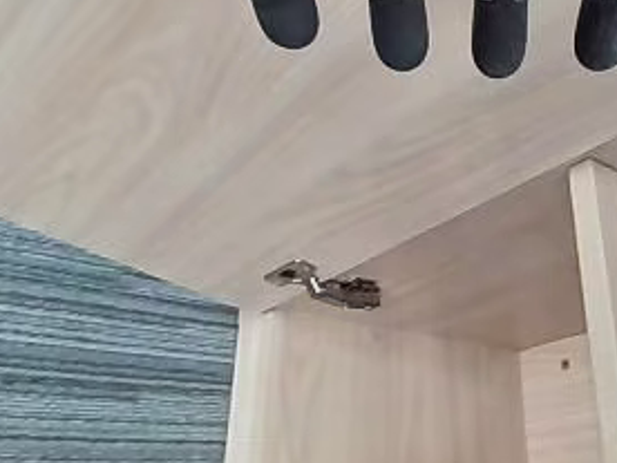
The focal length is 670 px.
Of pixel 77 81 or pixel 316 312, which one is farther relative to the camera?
pixel 316 312

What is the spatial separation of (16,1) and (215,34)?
3.87 inches

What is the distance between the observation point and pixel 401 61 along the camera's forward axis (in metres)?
0.182

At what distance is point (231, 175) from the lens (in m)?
0.482

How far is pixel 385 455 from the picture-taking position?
2.309 ft

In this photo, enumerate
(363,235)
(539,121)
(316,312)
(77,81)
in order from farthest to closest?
(316,312) → (363,235) → (77,81) → (539,121)

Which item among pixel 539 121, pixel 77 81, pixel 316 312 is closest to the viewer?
pixel 539 121

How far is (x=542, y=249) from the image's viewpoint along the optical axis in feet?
1.654

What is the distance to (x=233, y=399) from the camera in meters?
0.710

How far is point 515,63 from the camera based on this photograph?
160 millimetres

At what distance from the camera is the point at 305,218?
513 millimetres

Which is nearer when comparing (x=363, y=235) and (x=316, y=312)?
(x=363, y=235)

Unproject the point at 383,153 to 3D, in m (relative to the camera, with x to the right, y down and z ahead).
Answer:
(0.046, -0.048, 0.416)

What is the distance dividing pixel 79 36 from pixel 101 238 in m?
0.253

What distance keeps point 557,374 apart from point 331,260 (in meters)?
0.385

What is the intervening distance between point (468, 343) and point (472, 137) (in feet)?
1.552

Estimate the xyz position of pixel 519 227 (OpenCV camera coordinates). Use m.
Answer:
(0.151, -0.002, 0.470)

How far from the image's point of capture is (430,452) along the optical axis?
2.401 ft

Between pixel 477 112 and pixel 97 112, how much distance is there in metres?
0.234

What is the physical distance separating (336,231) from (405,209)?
70 mm

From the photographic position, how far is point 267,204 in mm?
508

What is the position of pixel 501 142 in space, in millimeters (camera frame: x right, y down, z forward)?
(111, -51, 377)
